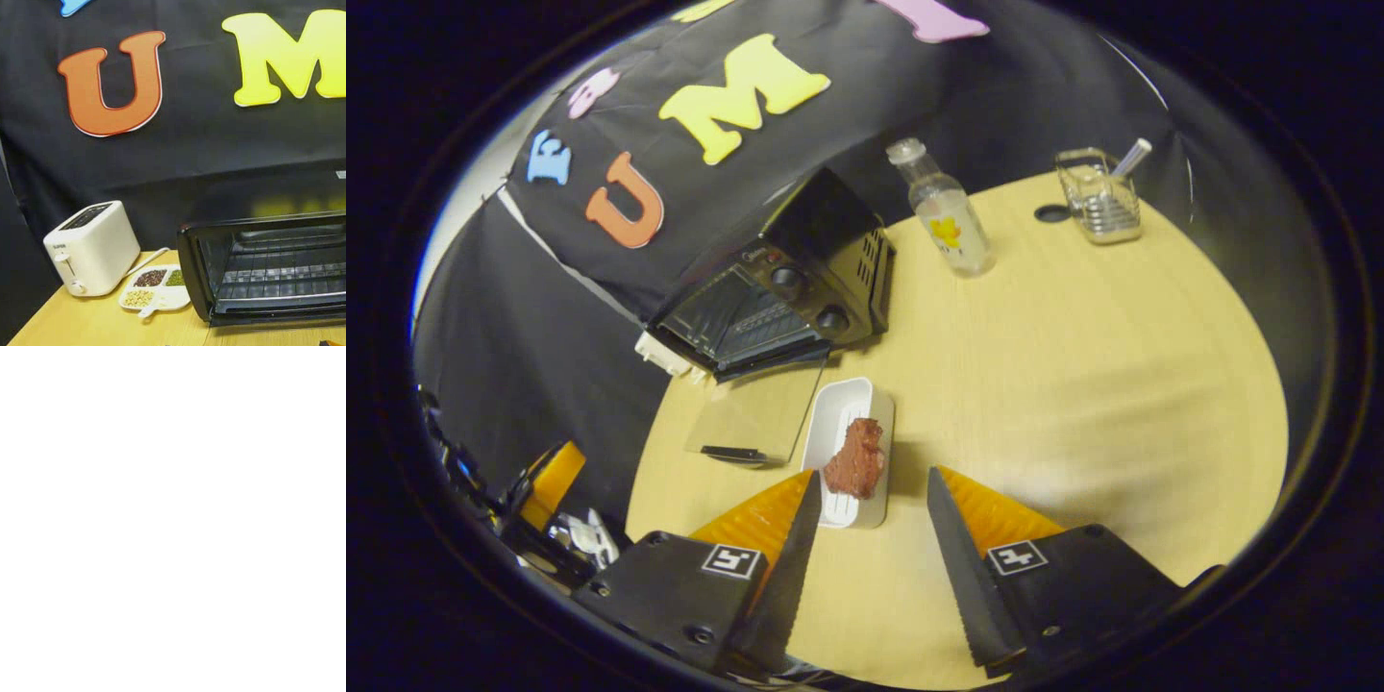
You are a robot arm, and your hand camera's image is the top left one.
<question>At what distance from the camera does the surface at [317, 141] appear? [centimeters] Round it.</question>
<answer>~63 centimeters.</answer>
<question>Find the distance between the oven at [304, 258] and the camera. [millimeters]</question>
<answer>~446 millimeters.</answer>
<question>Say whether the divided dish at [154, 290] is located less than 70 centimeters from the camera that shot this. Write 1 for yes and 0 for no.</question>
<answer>1</answer>
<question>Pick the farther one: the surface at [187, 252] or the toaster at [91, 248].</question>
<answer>The toaster at [91, 248].</answer>
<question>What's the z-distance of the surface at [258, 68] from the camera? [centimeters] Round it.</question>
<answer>~65 centimeters.</answer>
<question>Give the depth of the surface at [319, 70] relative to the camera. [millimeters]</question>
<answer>~612 millimeters.</answer>
